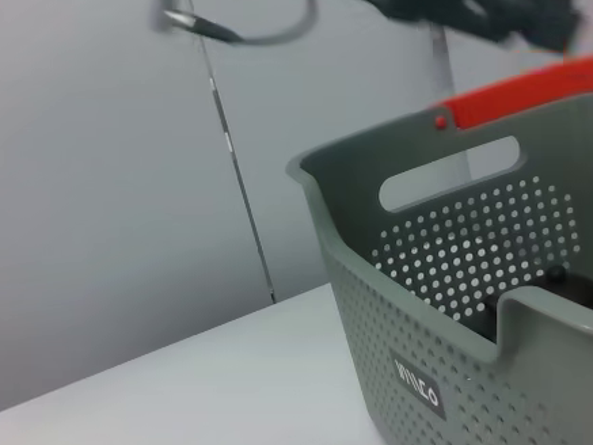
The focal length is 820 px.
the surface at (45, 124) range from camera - 809 millimetres.
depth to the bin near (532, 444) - 327 millimetres.
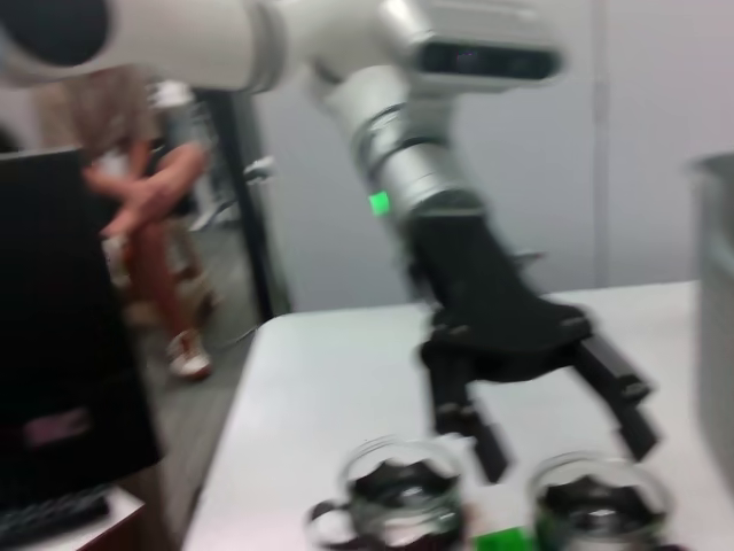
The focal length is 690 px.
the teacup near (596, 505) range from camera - 404 millimetres.
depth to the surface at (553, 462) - 489 millimetres.
